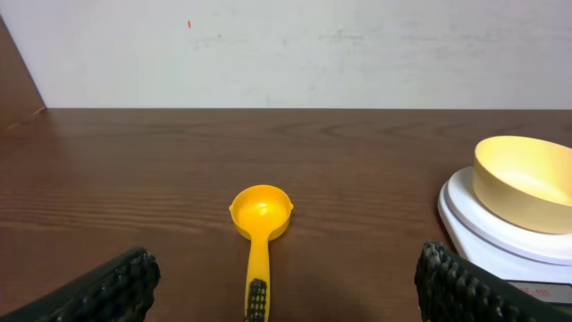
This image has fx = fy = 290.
Question: If the frame stays fixed, which way must the picture move to put the pale-yellow bowl at pixel column 523, row 165 in the centre, left or right?
Answer: left

Question: Pulling the white scale at pixel column 521, row 254 to centre it in the picture: is the trailing edge its right or left side?
Answer: right

Question: If I add a logo on one half, which half makes it overlap the part of the white scale at pixel column 521, row 254, right or left?
Answer: right

